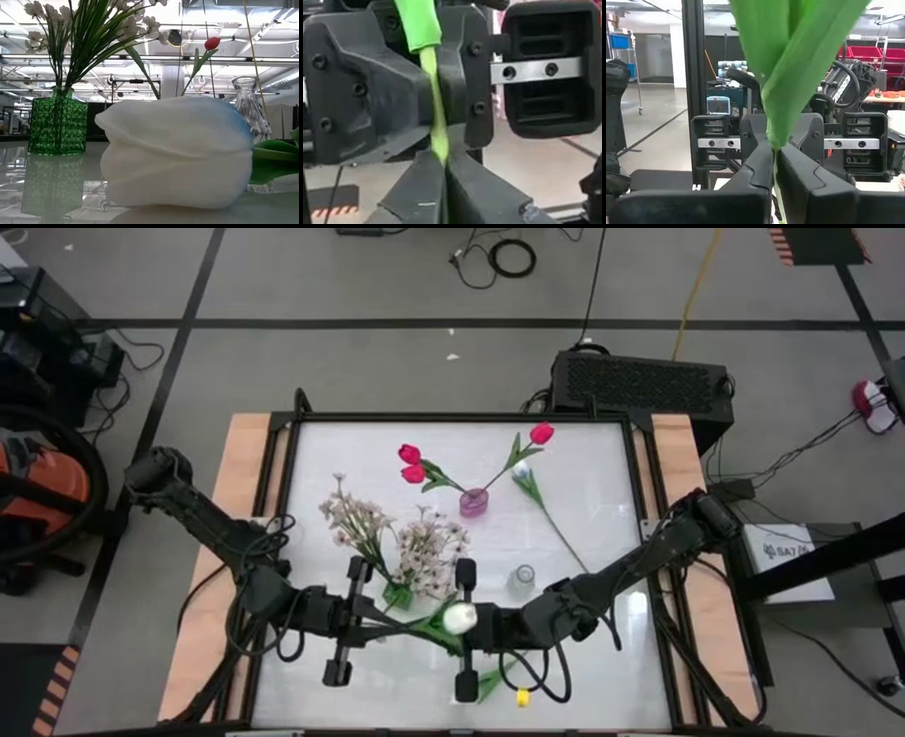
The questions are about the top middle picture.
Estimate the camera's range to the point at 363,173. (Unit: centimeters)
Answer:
362.0 centimeters
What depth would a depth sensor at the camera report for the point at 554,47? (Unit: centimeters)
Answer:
19.6 centimeters
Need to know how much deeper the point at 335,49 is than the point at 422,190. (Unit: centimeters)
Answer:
7.3 centimeters
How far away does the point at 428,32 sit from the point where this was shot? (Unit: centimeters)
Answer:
11.9 centimeters
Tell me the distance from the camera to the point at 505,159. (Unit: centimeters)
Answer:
399.5 centimeters
